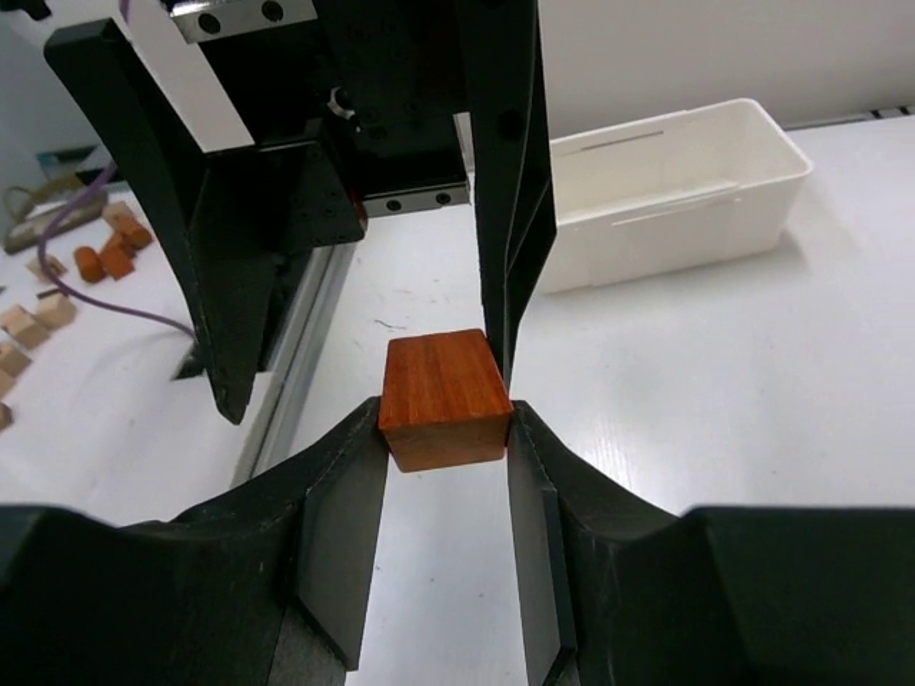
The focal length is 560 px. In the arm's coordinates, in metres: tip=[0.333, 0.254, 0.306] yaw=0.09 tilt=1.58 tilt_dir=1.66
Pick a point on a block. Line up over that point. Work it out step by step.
Block: pixel (446, 408)
Going straight down, the gripper lands at: (448, 411)
Error right in the image ≈ 0.002 m
Error up in the image ≈ -0.007 m
Image right, in the arm's axes = (cos(yaw), sin(yaw)) = (cos(0.09), sin(0.09)) = (0.996, 0.090)
Image up, in the arm's axes = (-sin(yaw), cos(yaw)) = (-0.090, 0.996)
Move = error right × image right + error up × image up = 0.002 × (0.996, 0.090) + (-0.007) × (-0.090, 0.996) = (0.003, -0.007) m
Target = tip + move = (0.333, 0.254) + (0.003, -0.007) = (0.336, 0.247) m
Distance to move = √(0.003² + (-0.007)²) = 0.008 m
Already lined up (within 0.02 m)? 0.008 < 0.02, so yes
